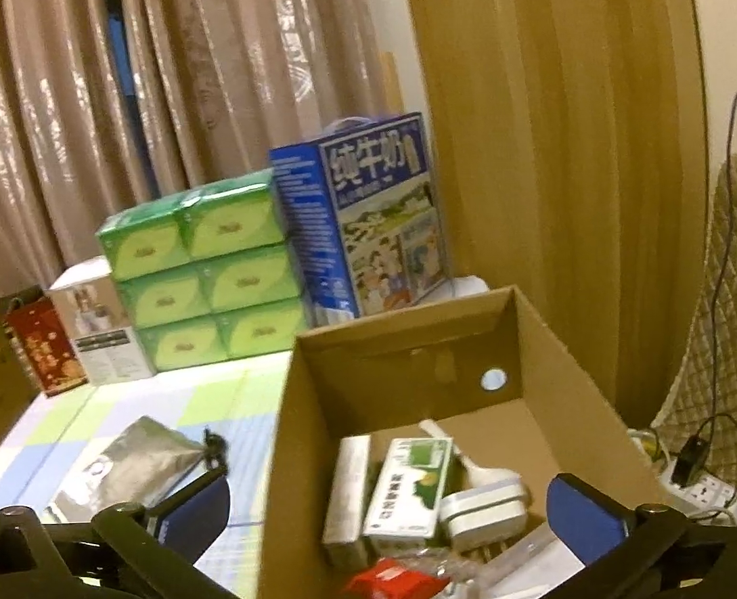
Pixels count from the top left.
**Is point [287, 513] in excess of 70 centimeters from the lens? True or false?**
false

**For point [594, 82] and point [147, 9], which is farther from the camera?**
point [147, 9]

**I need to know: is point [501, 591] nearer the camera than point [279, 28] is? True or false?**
true

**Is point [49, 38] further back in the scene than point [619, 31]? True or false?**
true

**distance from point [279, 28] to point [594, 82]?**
about 103.7 centimeters

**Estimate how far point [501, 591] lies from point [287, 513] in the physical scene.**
about 15.9 centimeters

